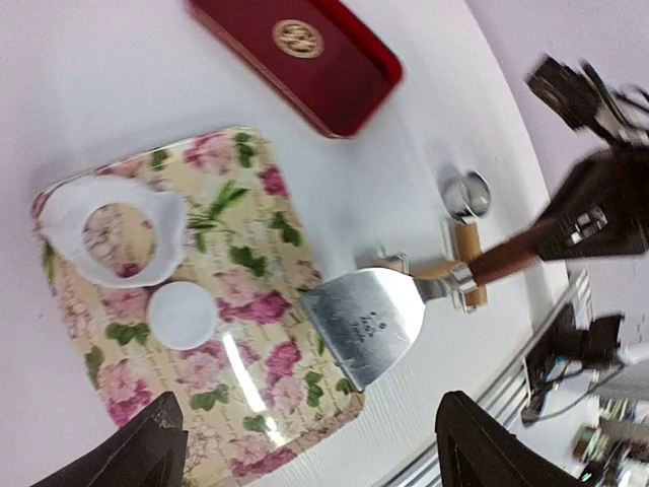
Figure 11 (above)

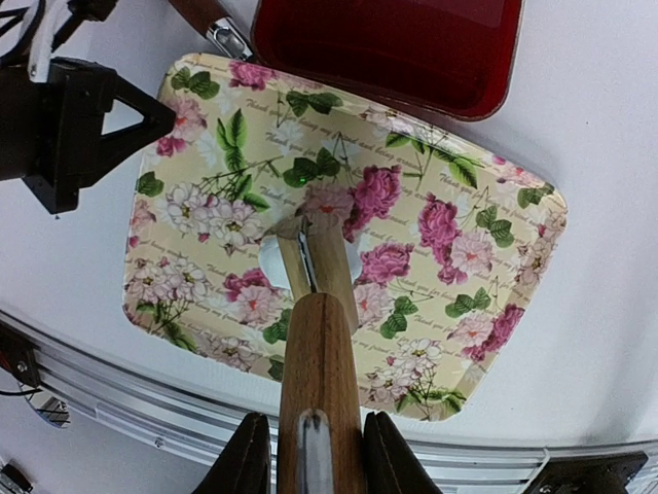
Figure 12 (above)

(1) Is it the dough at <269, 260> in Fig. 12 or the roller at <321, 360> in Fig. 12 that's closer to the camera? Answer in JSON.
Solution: {"value": "roller"}
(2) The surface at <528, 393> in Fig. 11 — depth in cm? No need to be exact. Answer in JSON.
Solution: {"value_cm": 45}
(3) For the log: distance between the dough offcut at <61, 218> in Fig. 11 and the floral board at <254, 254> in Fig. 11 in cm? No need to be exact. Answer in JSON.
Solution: {"value_cm": 16}
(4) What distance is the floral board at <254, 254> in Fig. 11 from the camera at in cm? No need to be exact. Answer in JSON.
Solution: {"value_cm": 29}
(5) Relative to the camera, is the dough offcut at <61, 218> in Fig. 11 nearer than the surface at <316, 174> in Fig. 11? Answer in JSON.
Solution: {"value": true}
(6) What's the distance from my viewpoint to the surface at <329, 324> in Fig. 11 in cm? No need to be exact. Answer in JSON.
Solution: {"value_cm": 23}
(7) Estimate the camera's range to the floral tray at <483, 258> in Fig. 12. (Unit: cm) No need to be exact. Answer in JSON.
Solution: {"value_cm": 24}
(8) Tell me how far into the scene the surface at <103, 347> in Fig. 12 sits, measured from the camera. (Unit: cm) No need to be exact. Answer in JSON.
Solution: {"value_cm": 31}
